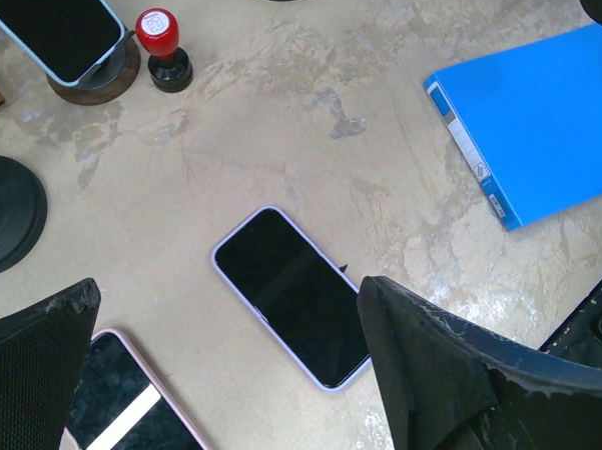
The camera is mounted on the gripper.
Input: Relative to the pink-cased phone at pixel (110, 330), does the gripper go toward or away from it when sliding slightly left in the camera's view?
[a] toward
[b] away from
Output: a
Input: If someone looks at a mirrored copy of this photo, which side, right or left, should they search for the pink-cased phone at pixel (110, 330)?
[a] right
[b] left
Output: a
